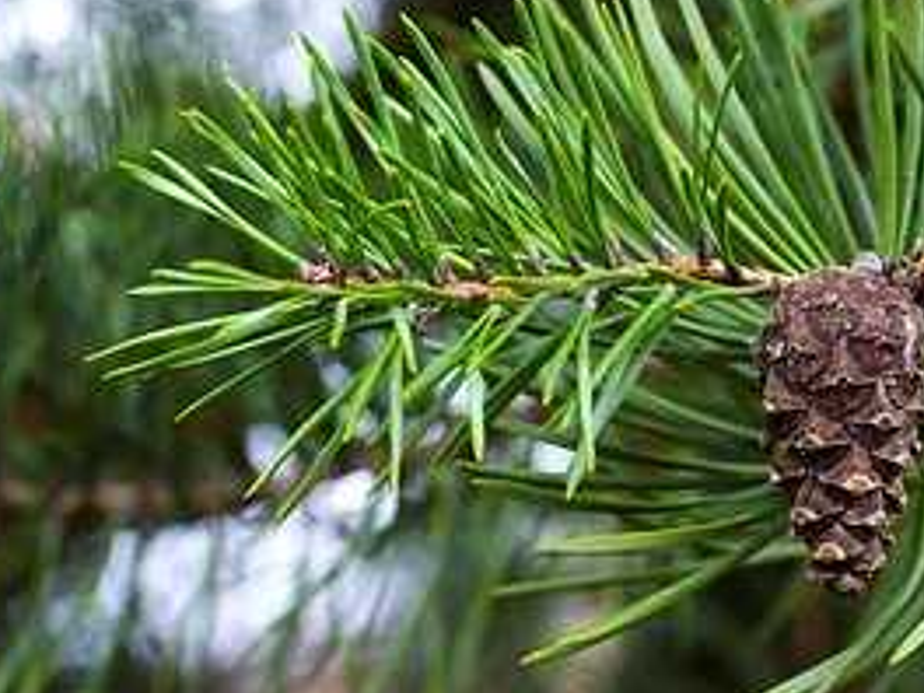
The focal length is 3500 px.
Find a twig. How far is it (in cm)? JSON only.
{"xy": [540, 281], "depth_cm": 45.5}
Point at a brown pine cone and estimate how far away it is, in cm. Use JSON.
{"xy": [845, 414], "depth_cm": 45.9}
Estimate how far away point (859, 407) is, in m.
0.458
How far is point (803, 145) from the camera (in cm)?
50.1
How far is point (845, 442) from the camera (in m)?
0.458
